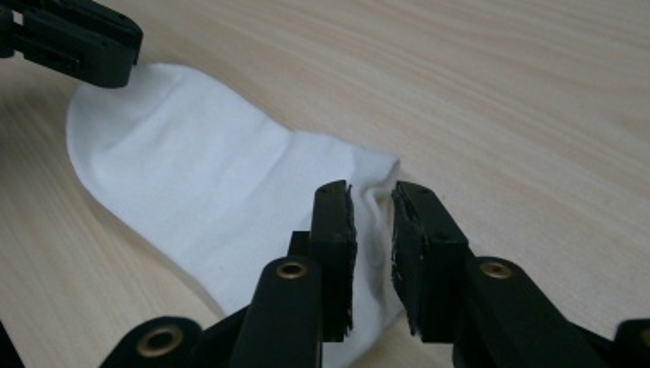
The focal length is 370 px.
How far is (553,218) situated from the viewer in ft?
0.472

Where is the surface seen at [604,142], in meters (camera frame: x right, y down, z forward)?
(0.122, -0.018, 0.156)

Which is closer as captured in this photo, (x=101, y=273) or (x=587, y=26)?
(x=101, y=273)

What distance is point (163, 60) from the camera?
0.237 meters

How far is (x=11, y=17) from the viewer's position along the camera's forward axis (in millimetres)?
153

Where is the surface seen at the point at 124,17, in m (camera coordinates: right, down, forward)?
(-0.100, -0.083, 0.188)

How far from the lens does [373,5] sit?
0.752ft

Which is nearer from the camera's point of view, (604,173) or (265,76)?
(604,173)

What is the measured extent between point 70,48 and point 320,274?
0.161 metres

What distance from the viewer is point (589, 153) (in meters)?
0.155

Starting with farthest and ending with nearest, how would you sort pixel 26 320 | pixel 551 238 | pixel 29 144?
pixel 29 144, pixel 26 320, pixel 551 238

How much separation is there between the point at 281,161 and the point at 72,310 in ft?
0.361

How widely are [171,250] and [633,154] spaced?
0.661 ft

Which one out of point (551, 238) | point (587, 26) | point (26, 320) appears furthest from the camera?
point (587, 26)

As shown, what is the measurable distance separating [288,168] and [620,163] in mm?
142

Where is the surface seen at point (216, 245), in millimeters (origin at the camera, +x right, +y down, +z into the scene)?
(-46, 26, 160)

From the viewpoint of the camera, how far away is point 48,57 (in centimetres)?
16.2

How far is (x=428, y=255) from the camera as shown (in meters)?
0.071

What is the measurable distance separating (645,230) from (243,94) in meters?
0.194

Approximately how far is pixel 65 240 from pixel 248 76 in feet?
0.410

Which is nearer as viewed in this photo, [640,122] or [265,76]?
[640,122]

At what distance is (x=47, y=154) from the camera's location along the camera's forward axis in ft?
0.692

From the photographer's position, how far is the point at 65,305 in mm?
162
